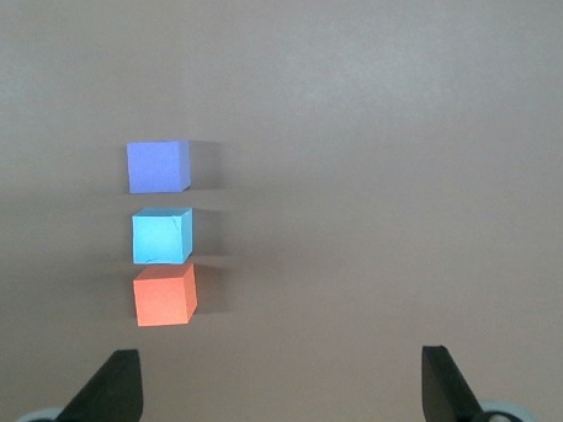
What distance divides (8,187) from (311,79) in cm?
42.3

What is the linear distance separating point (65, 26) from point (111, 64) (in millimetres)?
72

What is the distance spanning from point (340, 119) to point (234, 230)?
20.5cm

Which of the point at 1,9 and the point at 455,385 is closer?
the point at 455,385

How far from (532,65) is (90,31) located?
571mm

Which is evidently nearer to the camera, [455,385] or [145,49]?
[455,385]

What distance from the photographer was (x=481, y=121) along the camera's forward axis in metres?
0.609

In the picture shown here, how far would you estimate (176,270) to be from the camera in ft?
2.082

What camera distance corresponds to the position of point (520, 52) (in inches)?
23.18

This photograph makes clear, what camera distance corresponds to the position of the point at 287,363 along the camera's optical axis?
2.258 ft

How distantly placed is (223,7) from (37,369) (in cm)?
55.7

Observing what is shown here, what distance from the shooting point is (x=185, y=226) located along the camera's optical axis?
618mm

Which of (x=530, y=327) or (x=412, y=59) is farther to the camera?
(x=530, y=327)

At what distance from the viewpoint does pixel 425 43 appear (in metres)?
0.591

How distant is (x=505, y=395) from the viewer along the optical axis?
2.260ft

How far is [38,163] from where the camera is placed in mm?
639

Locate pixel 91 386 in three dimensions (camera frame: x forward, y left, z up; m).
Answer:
(0.133, 0.050, -0.047)

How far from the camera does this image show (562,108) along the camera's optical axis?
1.973ft

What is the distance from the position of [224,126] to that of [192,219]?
13.3 cm

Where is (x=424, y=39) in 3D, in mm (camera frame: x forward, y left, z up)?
(590, -184, 221)

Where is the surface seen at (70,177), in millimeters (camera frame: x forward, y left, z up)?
(642, 275, 45)

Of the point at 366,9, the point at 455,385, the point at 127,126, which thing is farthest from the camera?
the point at 127,126

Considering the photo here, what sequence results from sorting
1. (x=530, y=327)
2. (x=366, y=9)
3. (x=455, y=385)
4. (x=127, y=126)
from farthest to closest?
(x=530, y=327) → (x=127, y=126) → (x=366, y=9) → (x=455, y=385)
